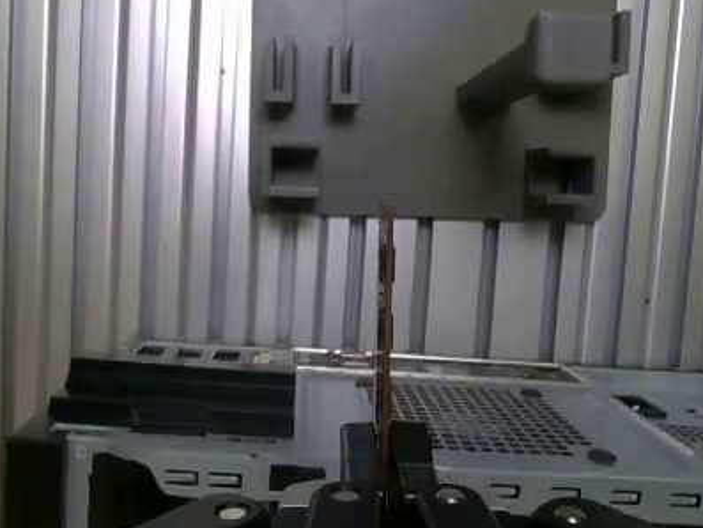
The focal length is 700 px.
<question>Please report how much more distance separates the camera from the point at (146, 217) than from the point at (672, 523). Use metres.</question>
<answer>About 0.137 metres further away.</answer>
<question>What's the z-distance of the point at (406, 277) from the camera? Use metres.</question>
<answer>Approximately 0.408 metres.</answer>
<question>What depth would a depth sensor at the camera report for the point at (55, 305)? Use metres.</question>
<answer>About 0.396 metres.</answer>
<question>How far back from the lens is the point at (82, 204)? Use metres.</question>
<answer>That's 0.394 metres.</answer>
